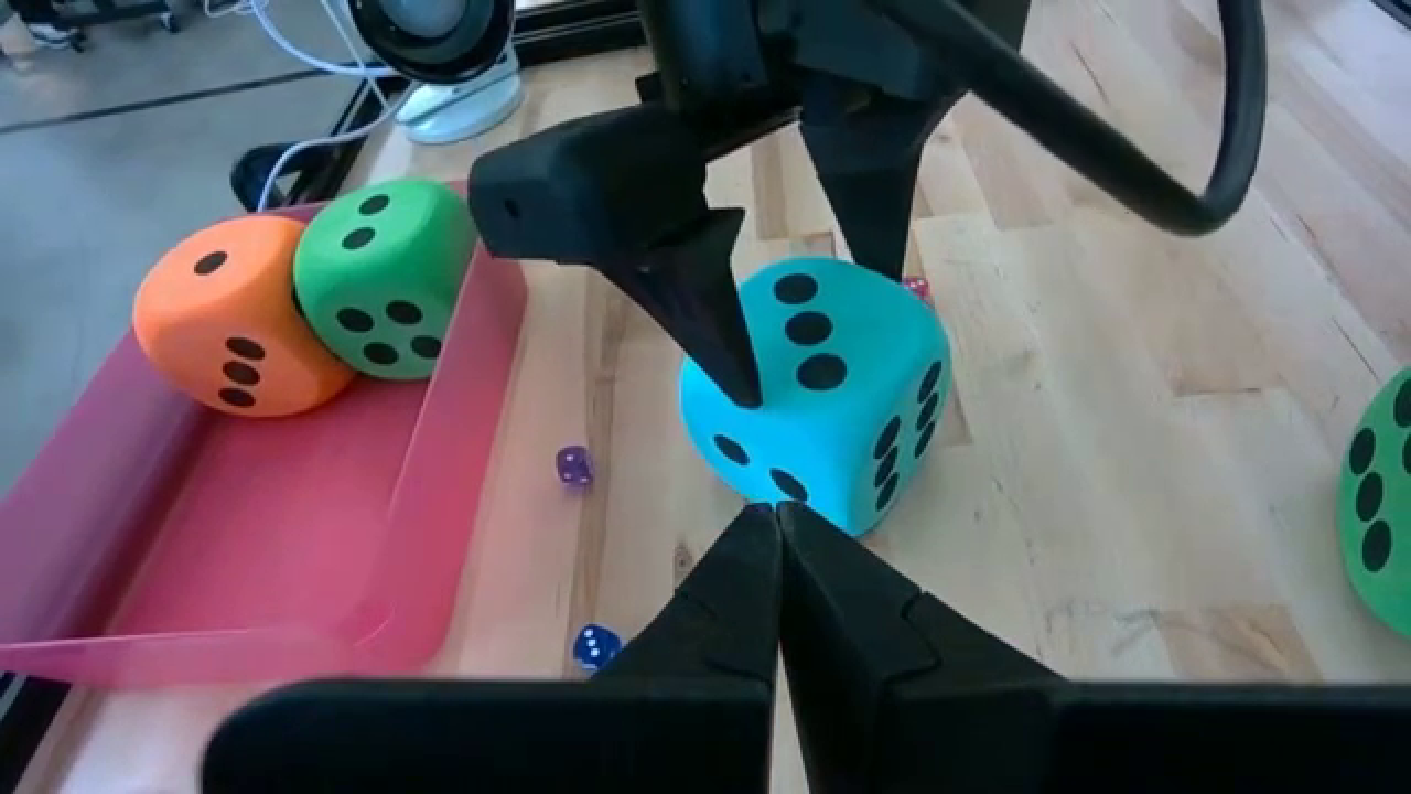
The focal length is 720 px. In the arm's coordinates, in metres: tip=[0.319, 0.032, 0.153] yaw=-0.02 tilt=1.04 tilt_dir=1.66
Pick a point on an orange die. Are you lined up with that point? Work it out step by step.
Orange die: pixel (228, 340)
Going straight down, the gripper lands at: (836, 773)
Gap right in the picture: about -0.270 m
Gap up in the picture: about 0.186 m
Picture right, in the arm's axes = (cos(yaw), sin(yaw)) = (cos(-0.02), sin(-0.02)) = (1.000, -0.020)
Picture up, in the arm's axes = (-sin(yaw), cos(yaw)) = (0.020, 1.000)
Move = gap right * picture right + gap up * picture up = -0.270 * (1.000, -0.020) + 0.186 * (0.020, 1.000) = (-0.266, 0.191) m
Goal = tip + move = (0.319, 0.032) + (-0.266, 0.191) = (0.053, 0.223) m
Distance to move = sqrt((-0.266)^2 + 0.191^2) = 0.327 m
Lined up (within 0.02 m)? 0.327 >= 0.02, so no
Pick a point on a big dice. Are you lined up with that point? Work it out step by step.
Big dice: pixel (825, 448)
Going straight down, the gripper lands at: (836, 773)
Gap right in the picture: about 0.008 m
Gap up in the picture: about 0.081 m
Picture right, in the arm's axes = (cos(yaw), sin(yaw)) = (cos(-0.02), sin(-0.02)) = (1.000, -0.020)
Picture up, in the arm's axes = (-sin(yaw), cos(yaw)) = (0.020, 1.000)
Move = gap right * picture right + gap up * picture up = 0.008 * (1.000, -0.020) + 0.081 * (0.020, 1.000) = (0.010, 0.081) m
Goal = tip + move = (0.319, 0.032) + (0.010, 0.081) = (0.329, 0.113) m
Distance to move = sqrt(0.010^2 + 0.081^2) = 0.082 m
Lined up (within 0.02 m)? 0.082 >= 0.02, so no
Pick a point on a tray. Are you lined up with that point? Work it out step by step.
Tray: pixel (232, 550)
Going straight down, the gripper lands at: (836, 773)
Gap right in the picture: about -0.277 m
Gap up in the picture: about 0.105 m
Picture right, in the arm's axes = (cos(yaw), sin(yaw)) = (cos(-0.02), sin(-0.02)) = (1.000, -0.020)
Picture up, in the arm's axes = (-sin(yaw), cos(yaw)) = (0.020, 1.000)
Move = gap right * picture right + gap up * picture up = -0.277 * (1.000, -0.020) + 0.105 * (0.020, 1.000) = (-0.275, 0.111) m
Goal = tip + move = (0.319, 0.032) + (-0.275, 0.111) = (0.044, 0.143) m
Distance to move = sqrt((-0.275)^2 + 0.111^2) = 0.297 m
Lined up (within 0.02 m)? 0.297 >= 0.02, so no
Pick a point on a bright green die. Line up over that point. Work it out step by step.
Bright green die: pixel (389, 239)
Going straight down, the gripper lands at: (836, 773)
Gap right in the picture: about -0.183 m
Gap up in the picture: about 0.219 m
Picture right, in the arm's axes = (cos(yaw), sin(yaw)) = (cos(-0.02), sin(-0.02)) = (1.000, -0.020)
Picture up, in the arm's axes = (-sin(yaw), cos(yaw)) = (0.020, 1.000)
Move = gap right * picture right + gap up * picture up = -0.183 * (1.000, -0.020) + 0.219 * (0.020, 1.000) = (-0.179, 0.223) m
Goal = tip + move = (0.319, 0.032) + (-0.179, 0.223) = (0.140, 0.255) m
Distance to move = sqrt((-0.179)^2 + 0.223^2) = 0.286 m
Lined up to begin with (within 0.02 m)? 0.286 >= 0.02, so no
